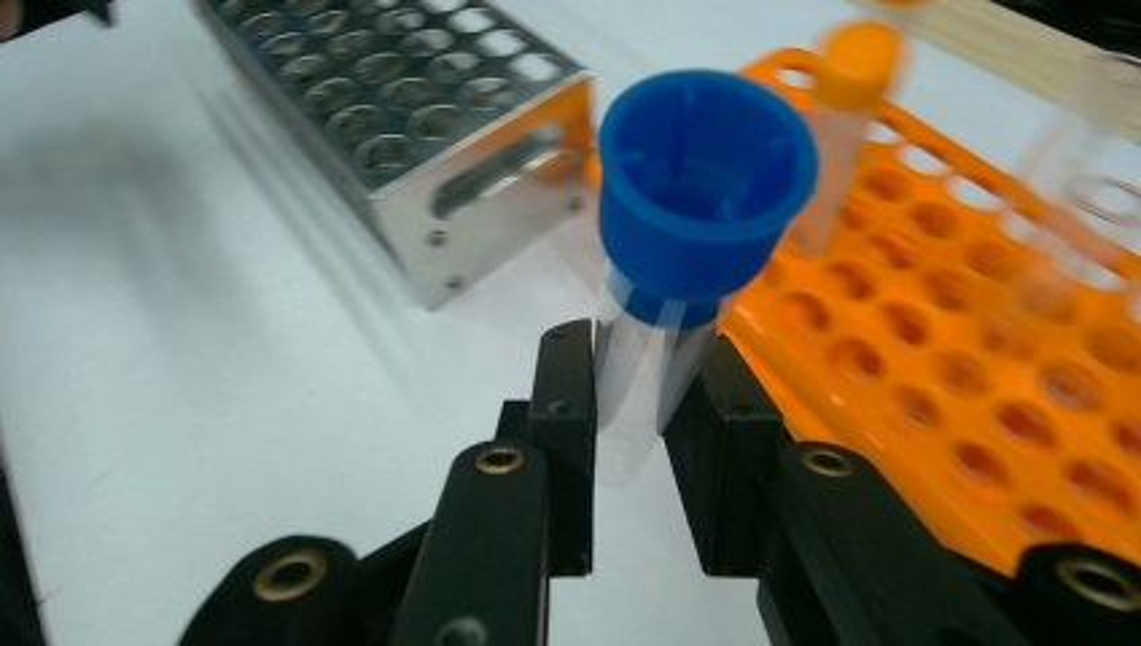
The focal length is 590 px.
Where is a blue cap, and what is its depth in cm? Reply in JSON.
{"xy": [706, 149], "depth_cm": 5.8}
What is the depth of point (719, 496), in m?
0.075
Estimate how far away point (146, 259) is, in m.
0.300
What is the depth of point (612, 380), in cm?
8.0
